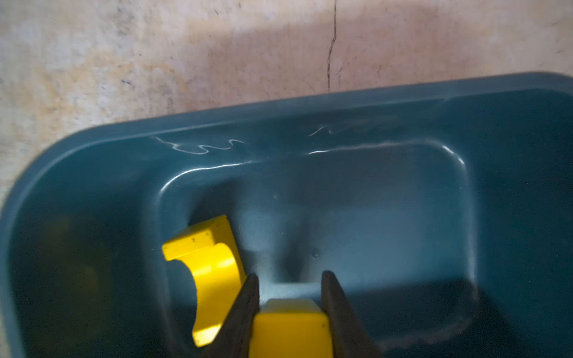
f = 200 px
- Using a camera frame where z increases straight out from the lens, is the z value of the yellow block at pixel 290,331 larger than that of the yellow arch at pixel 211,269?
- No
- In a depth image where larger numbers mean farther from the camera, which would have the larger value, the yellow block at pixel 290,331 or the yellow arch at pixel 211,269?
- The yellow arch
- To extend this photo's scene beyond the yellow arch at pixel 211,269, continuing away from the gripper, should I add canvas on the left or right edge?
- Left
